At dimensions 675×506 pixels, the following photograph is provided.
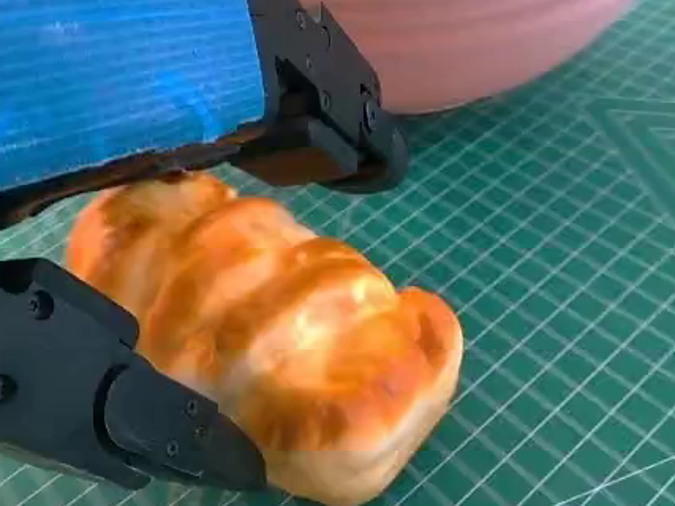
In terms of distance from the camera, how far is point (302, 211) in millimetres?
224

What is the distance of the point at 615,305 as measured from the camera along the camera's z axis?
7.33 inches

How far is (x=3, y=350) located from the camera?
0.072m

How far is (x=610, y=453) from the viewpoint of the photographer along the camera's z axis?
0.510ft

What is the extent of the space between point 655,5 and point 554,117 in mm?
95

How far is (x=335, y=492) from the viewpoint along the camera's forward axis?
13.0cm

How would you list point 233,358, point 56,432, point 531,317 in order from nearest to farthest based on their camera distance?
1. point 56,432
2. point 233,358
3. point 531,317

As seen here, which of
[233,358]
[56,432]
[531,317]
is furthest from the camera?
[531,317]

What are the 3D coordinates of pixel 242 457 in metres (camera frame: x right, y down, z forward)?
(-0.017, 0.037, 0.110)

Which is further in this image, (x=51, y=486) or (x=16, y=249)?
(x=16, y=249)

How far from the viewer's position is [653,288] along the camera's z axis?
0.189 metres

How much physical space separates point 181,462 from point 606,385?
121 millimetres

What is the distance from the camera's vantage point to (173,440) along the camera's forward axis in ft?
0.304

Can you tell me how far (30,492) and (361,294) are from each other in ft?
0.350

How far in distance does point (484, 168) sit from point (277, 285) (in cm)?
12.2

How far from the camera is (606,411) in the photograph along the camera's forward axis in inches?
6.43

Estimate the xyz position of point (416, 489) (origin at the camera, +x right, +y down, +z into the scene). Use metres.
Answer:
(0.020, 0.059, 0.152)

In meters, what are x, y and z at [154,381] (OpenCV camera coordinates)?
(-0.028, 0.019, 0.091)

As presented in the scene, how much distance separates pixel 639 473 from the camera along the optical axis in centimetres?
15.1

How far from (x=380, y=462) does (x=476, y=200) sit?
11.7 centimetres

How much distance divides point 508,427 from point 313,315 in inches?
2.59

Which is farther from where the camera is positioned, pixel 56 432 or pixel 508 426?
pixel 508 426

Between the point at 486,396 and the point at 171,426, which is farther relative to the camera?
the point at 486,396
